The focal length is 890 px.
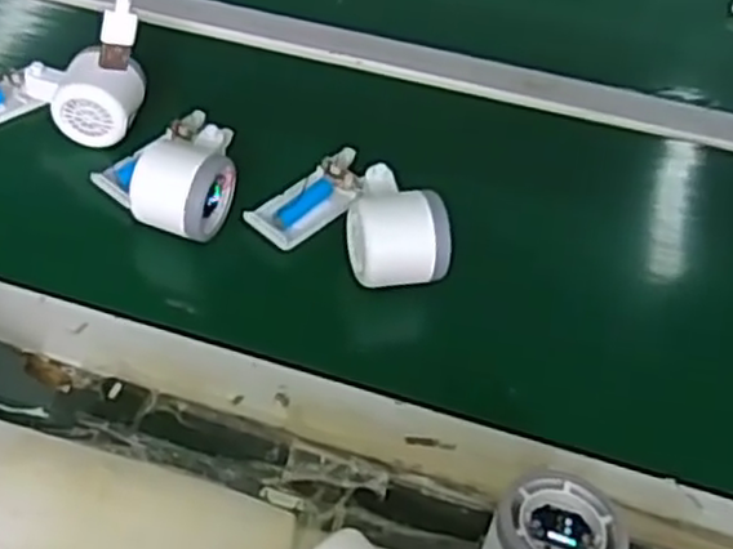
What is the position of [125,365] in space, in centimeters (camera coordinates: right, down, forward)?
(-14.2, 5.4, 52.0)

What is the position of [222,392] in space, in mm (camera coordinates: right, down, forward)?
(-84, 68, 517)

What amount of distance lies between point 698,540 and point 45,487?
33.8 centimetres

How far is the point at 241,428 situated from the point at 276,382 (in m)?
0.034

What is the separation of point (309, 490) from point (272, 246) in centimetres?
17.6

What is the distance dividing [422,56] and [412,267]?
28.2 centimetres

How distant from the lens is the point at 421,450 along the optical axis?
0.509 meters

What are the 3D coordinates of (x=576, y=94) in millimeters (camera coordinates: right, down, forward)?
(173, -151, 758)

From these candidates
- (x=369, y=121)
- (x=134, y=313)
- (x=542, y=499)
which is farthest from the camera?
(x=369, y=121)

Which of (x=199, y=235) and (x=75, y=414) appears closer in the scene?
(x=75, y=414)

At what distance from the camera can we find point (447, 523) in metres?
0.486

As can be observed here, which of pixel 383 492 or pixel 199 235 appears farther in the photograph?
pixel 199 235

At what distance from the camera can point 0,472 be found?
45.5cm

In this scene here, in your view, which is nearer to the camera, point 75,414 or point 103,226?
point 75,414

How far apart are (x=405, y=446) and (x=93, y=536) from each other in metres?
0.173

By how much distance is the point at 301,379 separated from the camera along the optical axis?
1.720 feet

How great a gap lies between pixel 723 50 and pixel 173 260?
0.541 metres

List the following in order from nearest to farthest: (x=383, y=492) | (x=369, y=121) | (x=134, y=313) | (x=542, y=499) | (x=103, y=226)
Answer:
(x=542, y=499)
(x=383, y=492)
(x=134, y=313)
(x=103, y=226)
(x=369, y=121)

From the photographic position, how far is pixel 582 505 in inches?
17.61

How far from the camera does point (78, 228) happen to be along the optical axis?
0.603 metres

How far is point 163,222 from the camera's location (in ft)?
1.852

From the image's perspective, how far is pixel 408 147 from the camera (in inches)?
28.56

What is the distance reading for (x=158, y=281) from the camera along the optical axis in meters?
0.586
